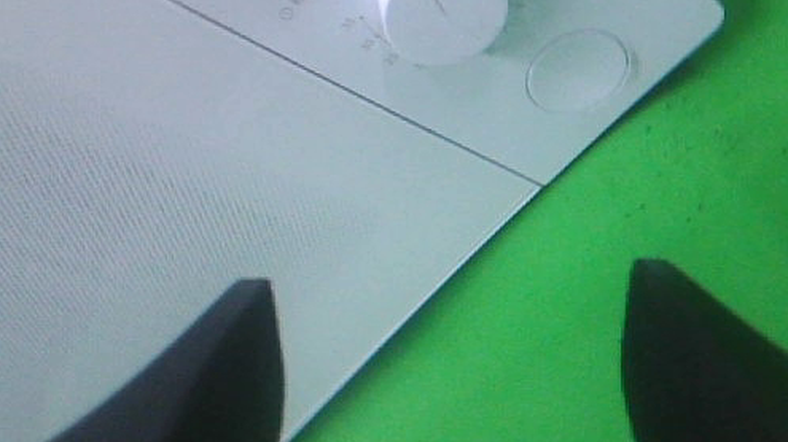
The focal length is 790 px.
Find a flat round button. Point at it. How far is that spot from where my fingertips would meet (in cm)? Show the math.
Where the fingertips would meet: at (433, 328), depth ≈ 12.0 cm
Flat round button: at (575, 69), depth ≈ 26.1 cm
Forward = object depth − fingertip depth = 26.1 − 12.0 = 14.1 cm
Right of the fingertips ≈ 4.7 cm
Down from the fingertips ≈ -4.9 cm
Total distance = √(forward² + right² + down²) = √(14.1² + 4.7² + (-4.9)²) = 15.6 cm
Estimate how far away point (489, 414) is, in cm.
28.5
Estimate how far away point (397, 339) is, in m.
0.343
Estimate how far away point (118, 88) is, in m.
0.241
